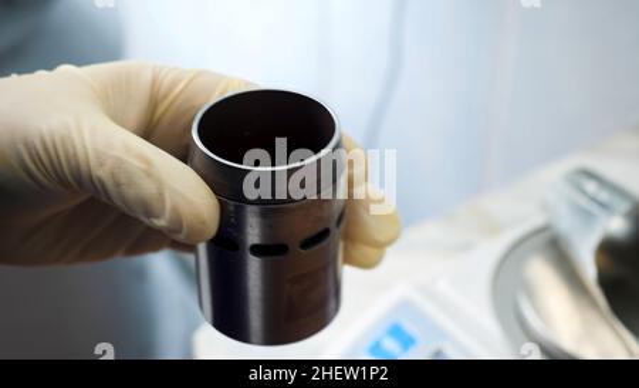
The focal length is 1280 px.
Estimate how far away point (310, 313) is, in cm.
46.6
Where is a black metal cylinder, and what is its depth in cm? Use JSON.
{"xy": [271, 226], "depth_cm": 42.4}
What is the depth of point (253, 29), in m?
0.548
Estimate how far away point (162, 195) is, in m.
0.448
